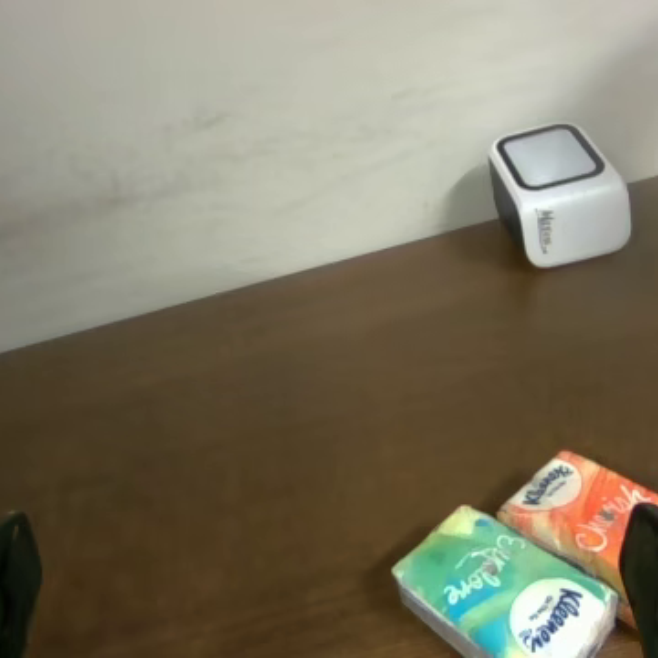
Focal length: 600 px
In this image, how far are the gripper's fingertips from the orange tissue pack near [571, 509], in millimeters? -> The Euclidean distance from the gripper fingertips to the orange tissue pack near [571, 509] is 204 millimeters.
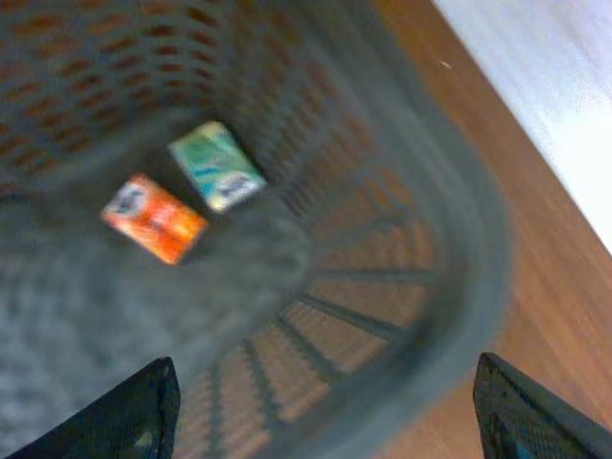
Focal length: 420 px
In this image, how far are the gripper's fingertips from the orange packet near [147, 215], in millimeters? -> The Euclidean distance from the gripper fingertips to the orange packet near [147, 215] is 319 millimeters.
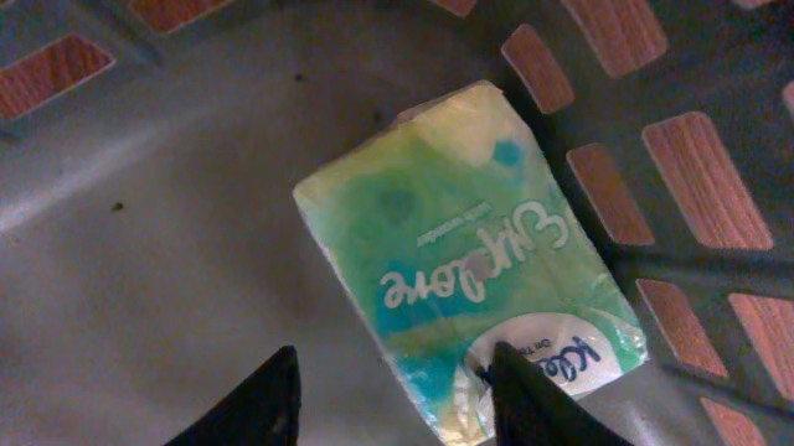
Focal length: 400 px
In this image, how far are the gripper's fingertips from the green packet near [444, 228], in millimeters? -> The Euclidean distance from the gripper fingertips to the green packet near [444, 228] is 35 millimeters.
